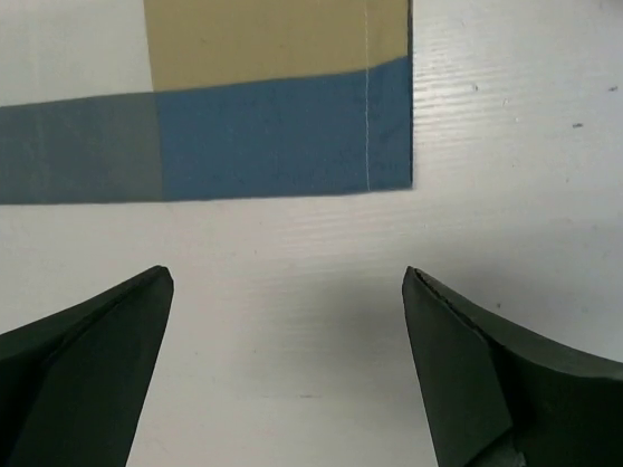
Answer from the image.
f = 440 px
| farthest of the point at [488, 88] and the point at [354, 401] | The point at [354, 401] |
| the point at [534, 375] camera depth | 68 mm |
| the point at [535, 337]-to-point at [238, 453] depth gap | 192 mm |
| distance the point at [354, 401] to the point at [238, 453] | 88 mm |
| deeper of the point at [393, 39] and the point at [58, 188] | The point at [58, 188] |
